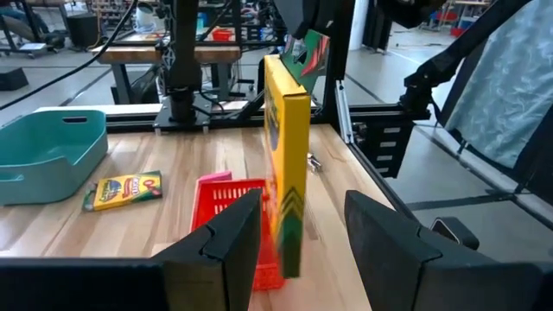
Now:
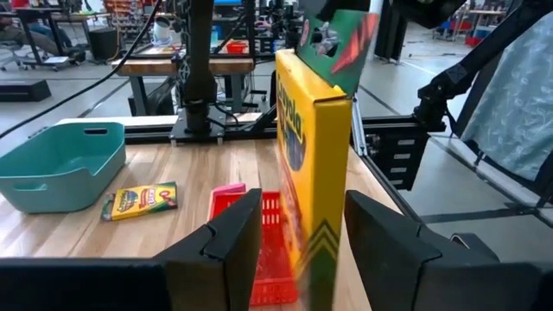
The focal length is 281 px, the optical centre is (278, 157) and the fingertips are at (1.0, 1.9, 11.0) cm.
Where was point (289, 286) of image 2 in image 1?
[275, 271]
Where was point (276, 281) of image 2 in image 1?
[263, 267]
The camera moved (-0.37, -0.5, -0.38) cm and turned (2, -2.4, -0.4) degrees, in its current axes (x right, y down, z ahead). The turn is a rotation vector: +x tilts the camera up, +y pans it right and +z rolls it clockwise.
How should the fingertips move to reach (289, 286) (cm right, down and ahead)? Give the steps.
In image 1: (275, 271)
Lens distortion: small
Corrected for the turn = (275, 271) rotated by (-2, 2.4, 0.4) degrees = (286, 283)
Shift in x = 286 - 289 = -3 px, too small to triangulate
Depth ≈ 30.9 cm
Right of the camera = (x - centre x) * depth / focal length = (289 - 278) * 30.9 / 281 = 1.2 cm
Down from the camera = (y - centre y) * depth / focal length = (286 - 157) * 30.9 / 281 = 14.2 cm
From the fingertips = (right, down, depth) - fingertips = (1.2, 14.2, 30.9) - (1.0, 1.9, 11.0) = (0.2, 12.3, 19.9) cm
Between the fingers? no
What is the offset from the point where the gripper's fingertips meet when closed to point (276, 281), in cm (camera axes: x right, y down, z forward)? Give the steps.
In image 1: (263, 267)
Lens distortion: small
Corrected for the turn = (263, 267) rotated by (-2, 2.4, 0.4) degrees = (274, 278)
Shift in y = 278 - 281 = -3 px, too small to triangulate
Depth ≈ 29.9 cm
Right of the camera = (x - centre x) * depth / focal length = (276 - 278) * 29.9 / 281 = -0.2 cm
Down from the camera = (y - centre y) * depth / focal length = (281 - 157) * 29.9 / 281 = 13.2 cm
From the fingertips = (right, down, depth) - fingertips = (-0.2, 13.2, 29.9) - (1.0, 1.9, 11.0) = (-1.2, 11.3, 18.9) cm
Between the fingers? no
